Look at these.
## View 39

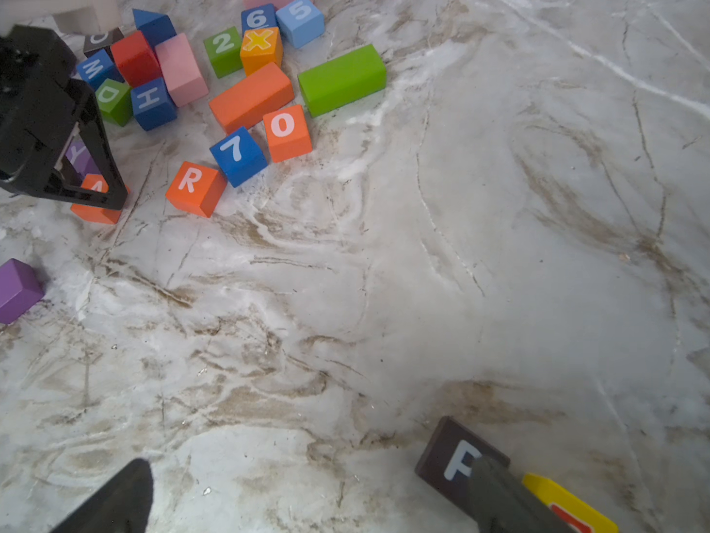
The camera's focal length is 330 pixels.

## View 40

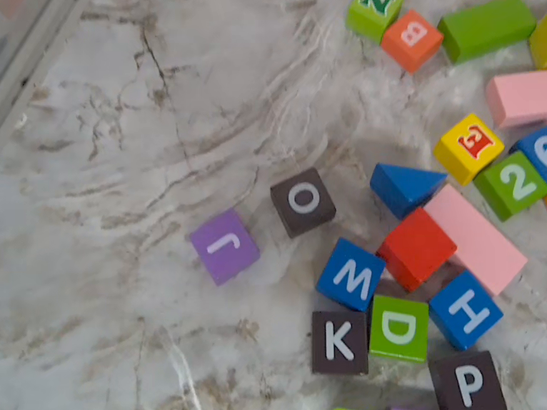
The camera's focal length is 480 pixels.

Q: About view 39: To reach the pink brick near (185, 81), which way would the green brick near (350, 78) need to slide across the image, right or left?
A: left
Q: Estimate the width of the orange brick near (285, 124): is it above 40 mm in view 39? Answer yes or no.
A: no
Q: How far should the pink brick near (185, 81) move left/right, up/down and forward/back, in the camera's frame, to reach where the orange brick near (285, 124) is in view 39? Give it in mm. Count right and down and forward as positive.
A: (+83, +47, -32)
